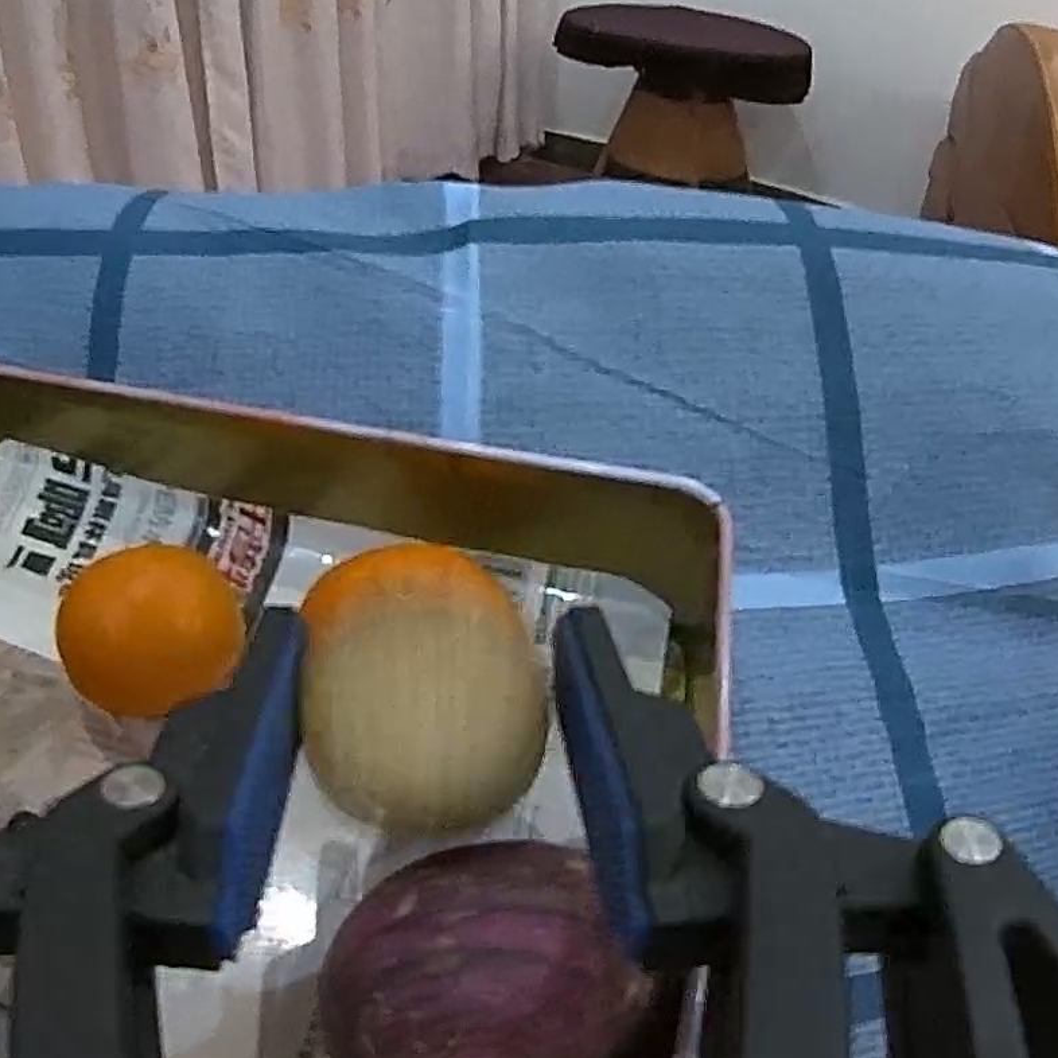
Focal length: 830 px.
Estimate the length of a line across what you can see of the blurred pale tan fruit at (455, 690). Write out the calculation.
Real span ≈ 3.3 cm
Endpoints: (299, 690), (549, 690)
Span in pixels = 549 - 299 = 250 px
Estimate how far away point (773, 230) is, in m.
0.22
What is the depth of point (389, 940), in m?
0.09
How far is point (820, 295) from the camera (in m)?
0.21
